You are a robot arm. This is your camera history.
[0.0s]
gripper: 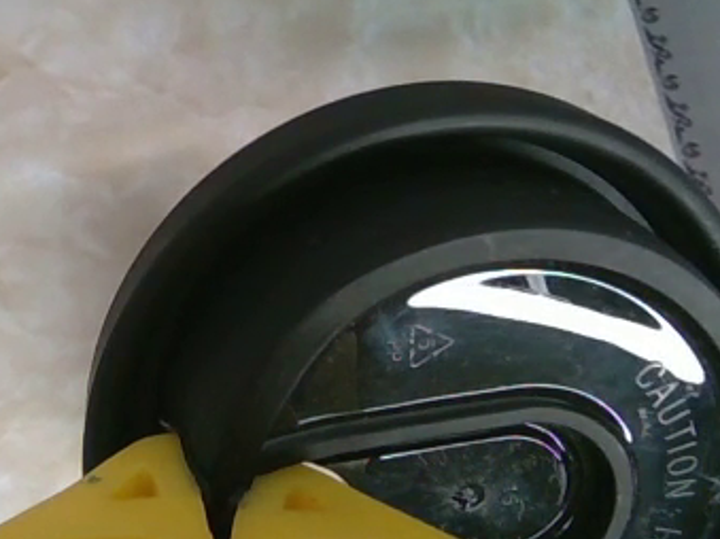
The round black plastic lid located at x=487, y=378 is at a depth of 9.5 cm.
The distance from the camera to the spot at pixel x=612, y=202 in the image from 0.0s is 10.5 cm.
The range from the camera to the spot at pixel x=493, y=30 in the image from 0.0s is 55.7 cm.
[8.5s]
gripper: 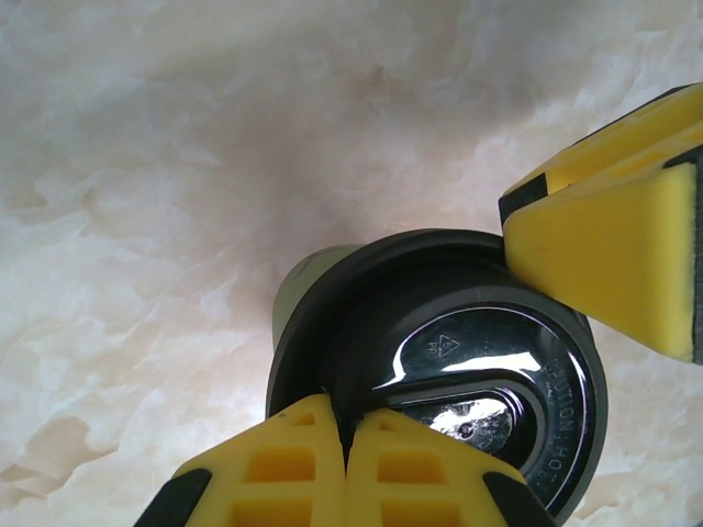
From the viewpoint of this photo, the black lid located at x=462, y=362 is 9.1 cm away.
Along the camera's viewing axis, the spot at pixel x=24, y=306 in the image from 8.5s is 17.3 cm out.
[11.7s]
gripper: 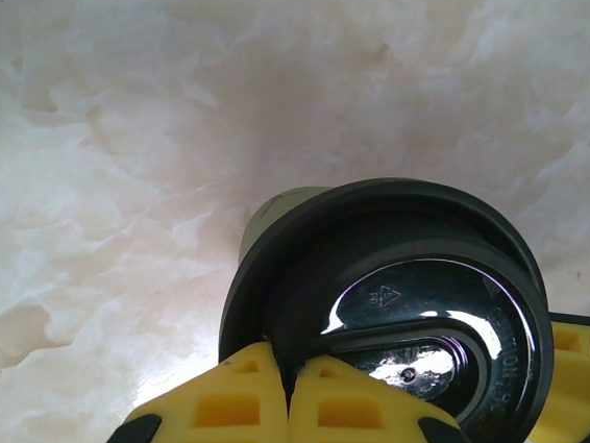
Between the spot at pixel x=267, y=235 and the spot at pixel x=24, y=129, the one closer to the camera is the spot at pixel x=267, y=235.
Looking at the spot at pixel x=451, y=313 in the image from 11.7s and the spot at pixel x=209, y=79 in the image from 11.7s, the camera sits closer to the spot at pixel x=451, y=313 in the image from 11.7s.
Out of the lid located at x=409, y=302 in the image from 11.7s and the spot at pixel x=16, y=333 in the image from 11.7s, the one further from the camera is the spot at pixel x=16, y=333 in the image from 11.7s.
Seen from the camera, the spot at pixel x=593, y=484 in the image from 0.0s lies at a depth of 10.7 cm.
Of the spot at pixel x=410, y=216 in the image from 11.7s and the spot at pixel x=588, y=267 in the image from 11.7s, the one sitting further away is the spot at pixel x=588, y=267 in the image from 11.7s.
